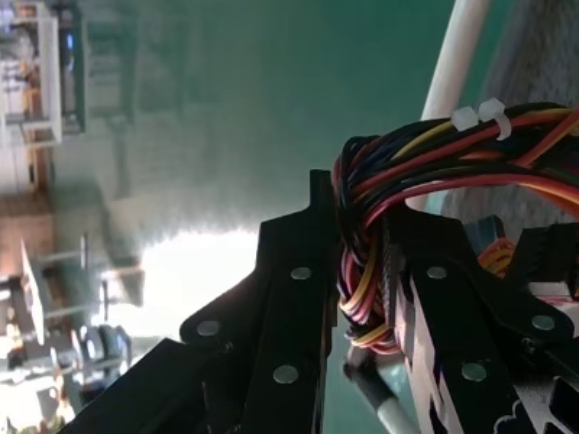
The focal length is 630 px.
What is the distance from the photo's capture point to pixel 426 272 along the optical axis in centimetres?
12.9

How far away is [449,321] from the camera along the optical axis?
11.1cm

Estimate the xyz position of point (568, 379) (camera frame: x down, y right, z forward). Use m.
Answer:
(0.026, 0.045, 0.101)

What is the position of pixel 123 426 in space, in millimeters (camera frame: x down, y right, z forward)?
(29, -23, 90)

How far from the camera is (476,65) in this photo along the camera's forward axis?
0.581 metres

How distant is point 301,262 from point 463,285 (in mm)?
32

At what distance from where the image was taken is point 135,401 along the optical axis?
9.5 cm

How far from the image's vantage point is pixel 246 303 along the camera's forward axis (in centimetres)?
11.9

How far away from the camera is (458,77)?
1.788 feet

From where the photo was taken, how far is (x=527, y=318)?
4.50 inches

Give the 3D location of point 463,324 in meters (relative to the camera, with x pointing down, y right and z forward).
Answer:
(0.019, 0.031, 0.110)

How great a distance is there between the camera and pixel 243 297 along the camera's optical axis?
121mm

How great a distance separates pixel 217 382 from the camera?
0.347 feet

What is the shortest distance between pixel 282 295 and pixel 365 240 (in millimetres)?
46
